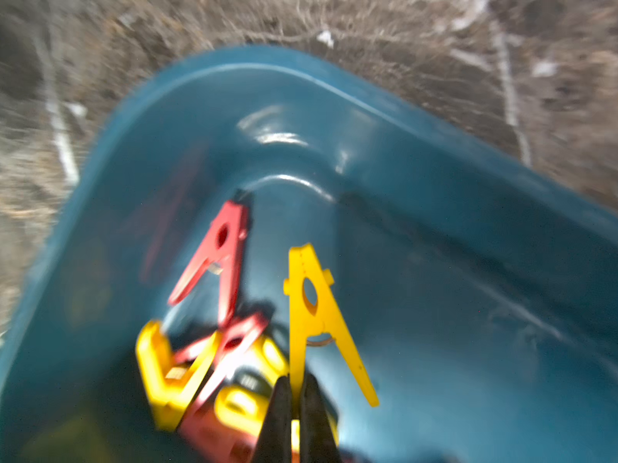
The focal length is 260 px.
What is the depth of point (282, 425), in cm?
6.9
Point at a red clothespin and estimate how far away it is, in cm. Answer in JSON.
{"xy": [222, 246], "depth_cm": 12.2}
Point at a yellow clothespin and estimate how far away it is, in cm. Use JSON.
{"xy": [173, 381], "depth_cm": 11.7}
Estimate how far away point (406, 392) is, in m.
0.124
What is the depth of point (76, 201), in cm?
7.5
